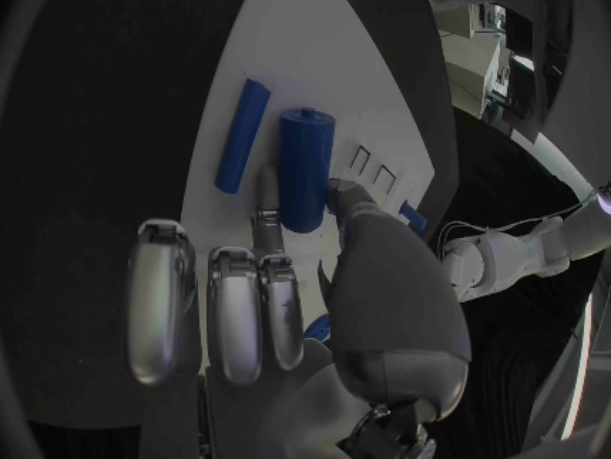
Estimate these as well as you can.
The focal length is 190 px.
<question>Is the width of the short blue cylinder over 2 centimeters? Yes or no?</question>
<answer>Yes.</answer>
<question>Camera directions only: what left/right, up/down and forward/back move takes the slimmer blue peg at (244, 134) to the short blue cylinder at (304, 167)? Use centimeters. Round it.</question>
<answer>right: 3, down: 1 and forward: 2</answer>
